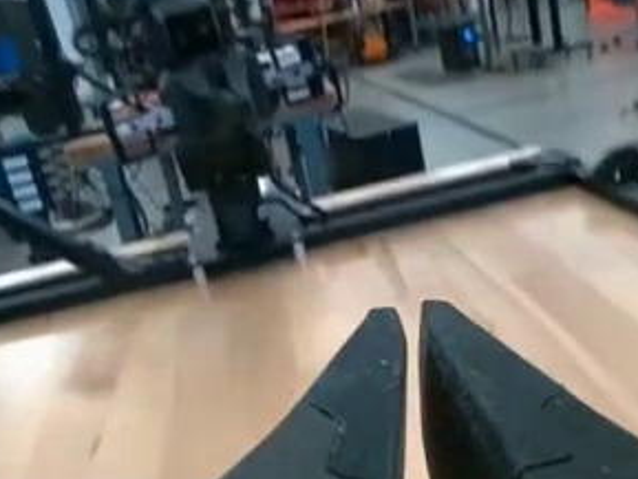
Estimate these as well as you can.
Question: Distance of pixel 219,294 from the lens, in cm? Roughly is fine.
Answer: 70cm

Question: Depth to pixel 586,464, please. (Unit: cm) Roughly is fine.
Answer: 6cm

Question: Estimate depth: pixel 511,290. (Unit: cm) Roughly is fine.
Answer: 58cm

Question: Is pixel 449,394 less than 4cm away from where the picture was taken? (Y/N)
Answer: N

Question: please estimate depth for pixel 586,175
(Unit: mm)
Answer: 746mm

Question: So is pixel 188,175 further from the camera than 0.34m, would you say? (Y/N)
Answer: Y

